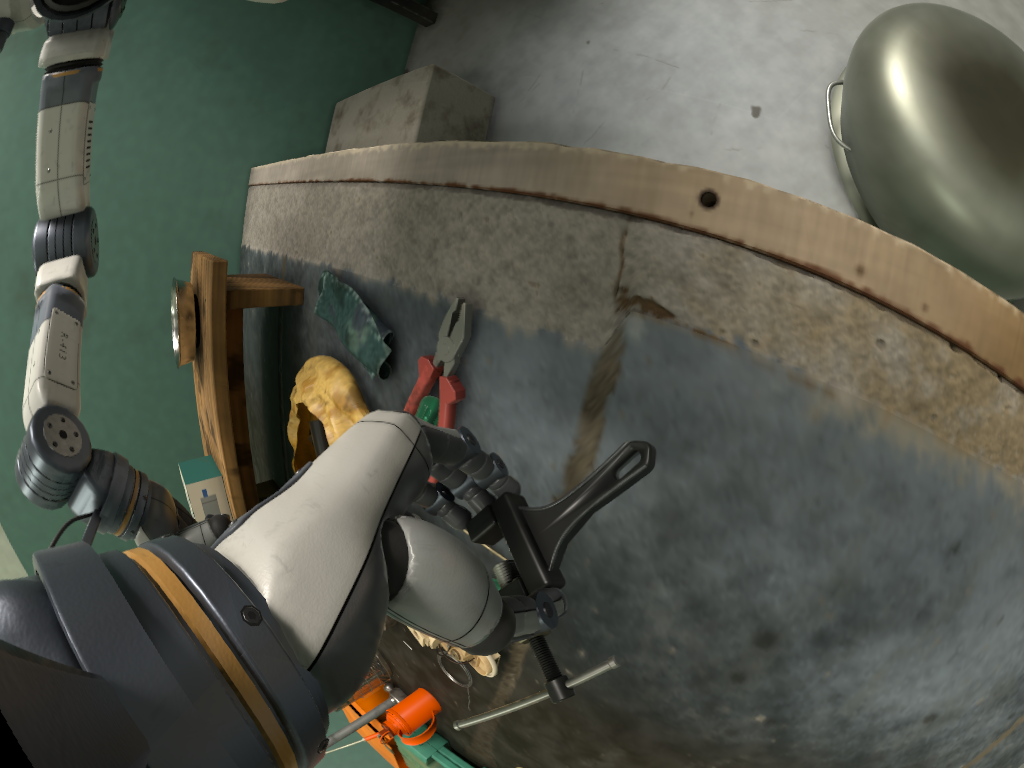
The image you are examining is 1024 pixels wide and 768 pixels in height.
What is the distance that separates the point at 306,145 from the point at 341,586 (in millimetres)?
1111

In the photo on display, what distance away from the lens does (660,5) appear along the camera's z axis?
1.534 feet

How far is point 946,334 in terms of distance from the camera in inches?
4.84

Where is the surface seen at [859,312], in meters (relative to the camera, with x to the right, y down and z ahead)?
(0.200, -0.041, 0.160)

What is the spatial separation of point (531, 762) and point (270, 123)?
142.1 cm

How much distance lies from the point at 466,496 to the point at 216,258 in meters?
0.489

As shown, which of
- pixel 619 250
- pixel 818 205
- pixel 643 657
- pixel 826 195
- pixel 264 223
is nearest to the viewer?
pixel 818 205

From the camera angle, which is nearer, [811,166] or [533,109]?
[811,166]

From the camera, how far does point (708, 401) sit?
22.7 centimetres

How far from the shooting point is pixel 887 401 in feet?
0.508

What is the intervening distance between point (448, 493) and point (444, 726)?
0.699 metres

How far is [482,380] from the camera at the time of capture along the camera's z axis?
1.112 ft

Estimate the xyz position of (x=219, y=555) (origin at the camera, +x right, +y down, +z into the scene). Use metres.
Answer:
(-0.058, 0.034, 0.057)

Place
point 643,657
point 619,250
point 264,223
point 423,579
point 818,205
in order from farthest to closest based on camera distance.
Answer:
point 264,223 > point 643,657 > point 619,250 > point 818,205 > point 423,579

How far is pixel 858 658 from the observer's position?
0.520ft

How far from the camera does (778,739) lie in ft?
0.633

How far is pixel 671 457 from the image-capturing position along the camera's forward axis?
24.7 cm

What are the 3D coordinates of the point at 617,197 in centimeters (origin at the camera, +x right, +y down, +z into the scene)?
(7.2, -12.7, 24.1)

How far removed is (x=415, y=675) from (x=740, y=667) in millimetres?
568

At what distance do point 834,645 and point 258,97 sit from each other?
4.343 feet

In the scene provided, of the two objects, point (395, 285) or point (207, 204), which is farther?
point (207, 204)

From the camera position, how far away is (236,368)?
1.823ft

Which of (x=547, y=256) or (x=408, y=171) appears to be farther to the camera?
(x=408, y=171)
